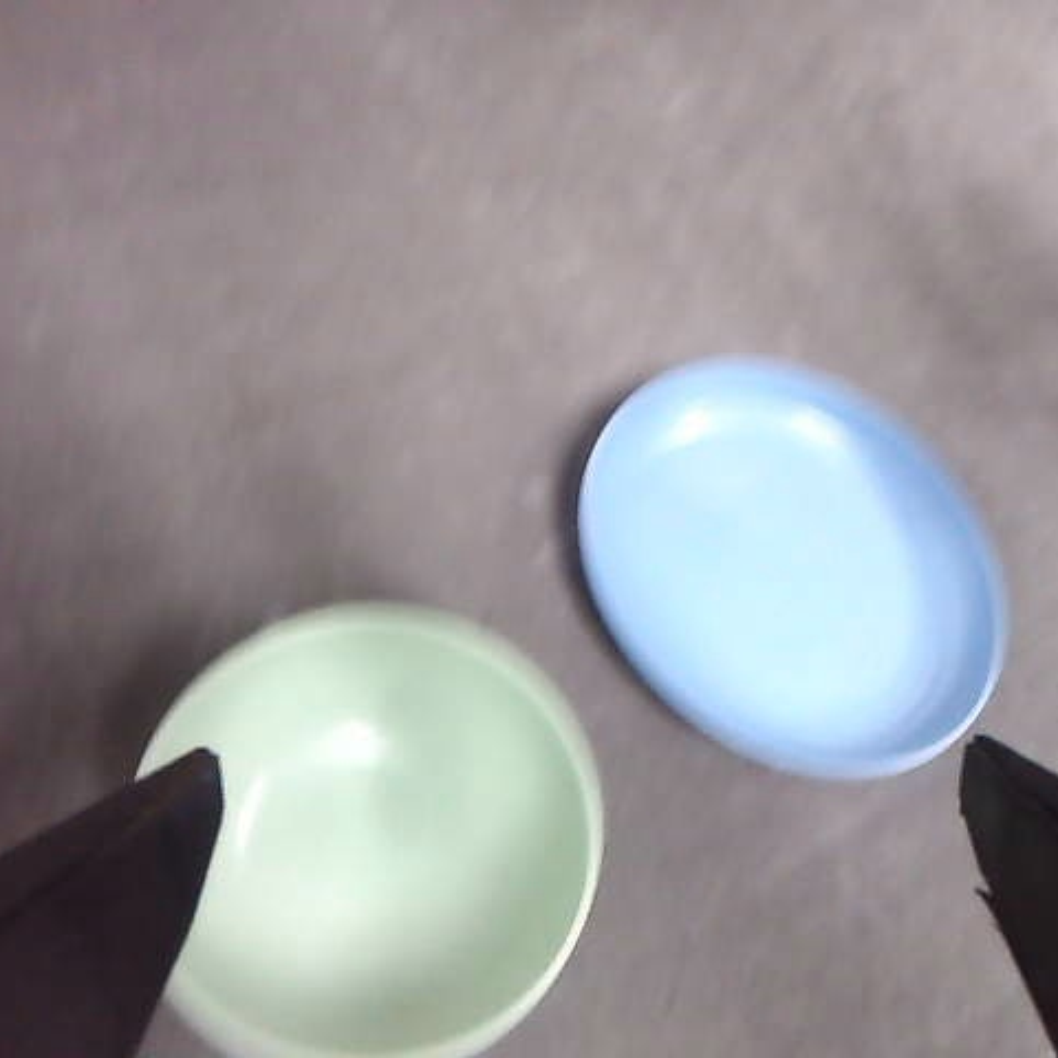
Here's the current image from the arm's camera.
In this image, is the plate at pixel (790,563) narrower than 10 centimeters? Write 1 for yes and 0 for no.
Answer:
0
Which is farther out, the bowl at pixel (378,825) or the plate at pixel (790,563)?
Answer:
the plate
